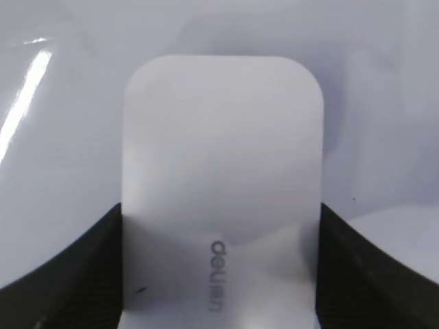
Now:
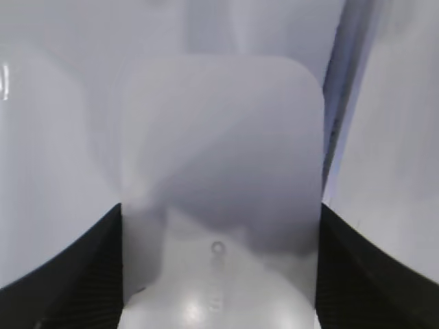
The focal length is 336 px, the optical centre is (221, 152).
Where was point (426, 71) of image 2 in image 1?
out of view
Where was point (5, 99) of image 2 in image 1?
out of view
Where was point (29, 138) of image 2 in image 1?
out of view
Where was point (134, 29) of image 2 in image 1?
out of view
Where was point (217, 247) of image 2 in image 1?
moved
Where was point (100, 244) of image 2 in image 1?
on the gripper
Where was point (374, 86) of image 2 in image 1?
out of view
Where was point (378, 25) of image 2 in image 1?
out of view
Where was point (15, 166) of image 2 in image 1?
out of view
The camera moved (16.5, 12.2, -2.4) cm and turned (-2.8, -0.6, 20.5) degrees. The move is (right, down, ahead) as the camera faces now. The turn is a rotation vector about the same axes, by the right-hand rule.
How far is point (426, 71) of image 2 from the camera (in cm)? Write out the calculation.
Match in image 1: out of view, so can't triangulate
Depth ≈ 18.7 cm
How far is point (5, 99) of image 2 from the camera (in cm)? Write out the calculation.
Match in image 1: out of view, so can't triangulate
Depth ≈ 18.5 cm
